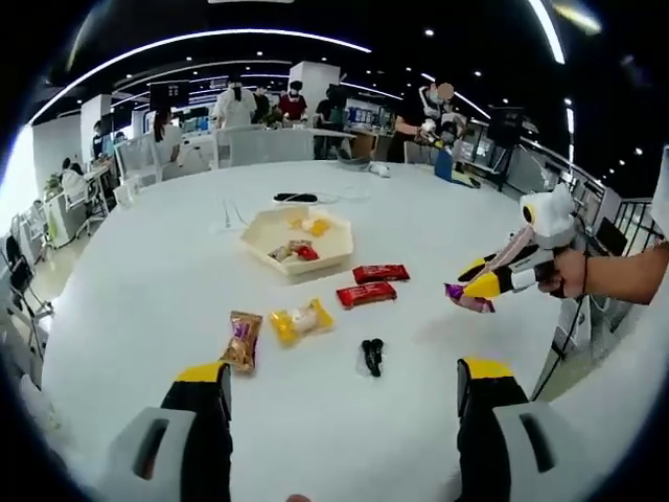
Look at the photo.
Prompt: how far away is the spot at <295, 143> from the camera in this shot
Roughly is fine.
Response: approx. 105 cm

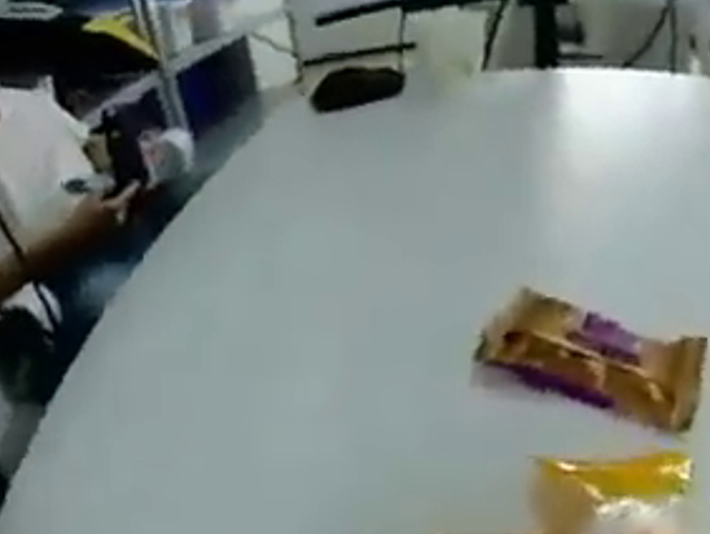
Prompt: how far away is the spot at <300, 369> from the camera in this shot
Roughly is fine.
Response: approx. 23 cm

